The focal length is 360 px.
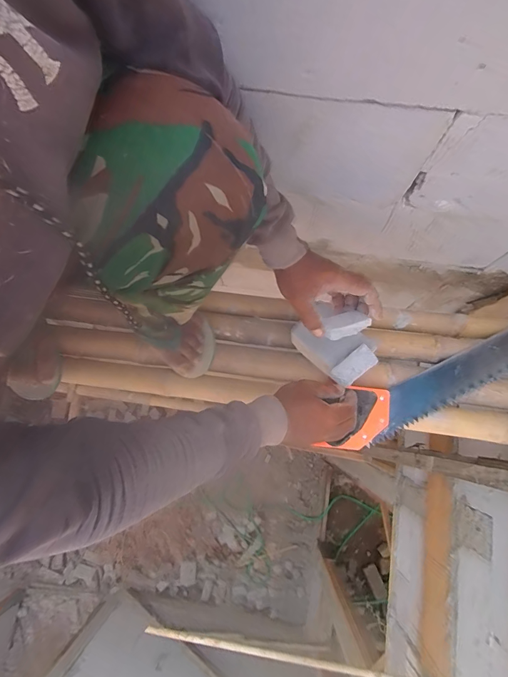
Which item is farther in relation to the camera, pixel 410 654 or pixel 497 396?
pixel 410 654

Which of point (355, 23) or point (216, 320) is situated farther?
point (216, 320)

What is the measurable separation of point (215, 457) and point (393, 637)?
178.2cm

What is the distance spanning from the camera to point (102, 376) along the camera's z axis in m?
0.72

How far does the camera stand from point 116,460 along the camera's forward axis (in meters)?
0.34

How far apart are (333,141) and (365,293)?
0.23 meters

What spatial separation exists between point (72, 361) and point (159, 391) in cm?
19.4

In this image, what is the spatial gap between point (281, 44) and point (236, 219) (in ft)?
0.84

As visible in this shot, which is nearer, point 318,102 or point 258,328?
point 318,102

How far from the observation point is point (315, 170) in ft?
1.91

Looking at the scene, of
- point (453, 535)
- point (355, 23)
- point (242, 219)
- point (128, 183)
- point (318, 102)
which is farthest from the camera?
point (453, 535)

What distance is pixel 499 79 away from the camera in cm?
39.8

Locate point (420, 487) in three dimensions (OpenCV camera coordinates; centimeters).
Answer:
(72.5, 65.1, 155.3)

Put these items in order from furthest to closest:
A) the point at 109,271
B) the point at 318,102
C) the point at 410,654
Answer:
the point at 410,654 > the point at 318,102 > the point at 109,271

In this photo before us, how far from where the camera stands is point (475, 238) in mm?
704

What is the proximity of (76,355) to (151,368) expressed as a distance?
0.16 metres

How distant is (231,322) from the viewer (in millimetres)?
714

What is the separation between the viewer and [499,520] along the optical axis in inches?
39.88

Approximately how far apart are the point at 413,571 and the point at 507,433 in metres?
1.23

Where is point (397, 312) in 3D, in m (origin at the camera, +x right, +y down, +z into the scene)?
(0.290, -0.052, 0.719)

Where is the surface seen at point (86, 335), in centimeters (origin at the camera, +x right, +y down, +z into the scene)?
(-35.3, -0.6, 75.1)

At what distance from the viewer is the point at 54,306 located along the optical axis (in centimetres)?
70.9

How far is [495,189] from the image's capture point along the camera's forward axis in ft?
1.85
